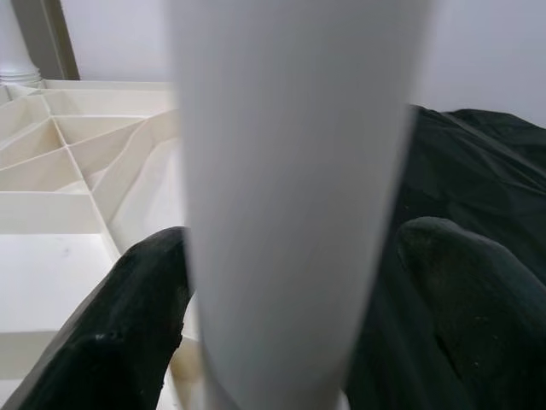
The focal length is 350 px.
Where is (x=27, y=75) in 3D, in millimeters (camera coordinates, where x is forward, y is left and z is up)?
(471, 338, 173)

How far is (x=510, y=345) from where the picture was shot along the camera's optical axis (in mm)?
58

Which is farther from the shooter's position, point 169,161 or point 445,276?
point 169,161

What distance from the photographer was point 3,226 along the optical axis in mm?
237

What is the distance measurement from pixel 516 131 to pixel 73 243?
0.578m

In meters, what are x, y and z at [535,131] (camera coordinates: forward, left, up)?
(0.504, -0.390, 0.103)

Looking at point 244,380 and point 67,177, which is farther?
point 67,177

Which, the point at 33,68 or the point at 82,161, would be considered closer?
the point at 82,161

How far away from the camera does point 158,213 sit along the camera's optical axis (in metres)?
0.275

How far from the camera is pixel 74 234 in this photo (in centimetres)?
24.4

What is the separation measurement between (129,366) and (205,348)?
0.93 inches

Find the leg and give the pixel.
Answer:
(299, 171)

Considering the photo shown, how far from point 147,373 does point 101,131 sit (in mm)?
394

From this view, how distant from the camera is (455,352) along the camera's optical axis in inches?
2.70

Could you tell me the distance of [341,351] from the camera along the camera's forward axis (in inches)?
3.09

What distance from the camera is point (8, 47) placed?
0.463 metres

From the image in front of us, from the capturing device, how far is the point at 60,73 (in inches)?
20.86
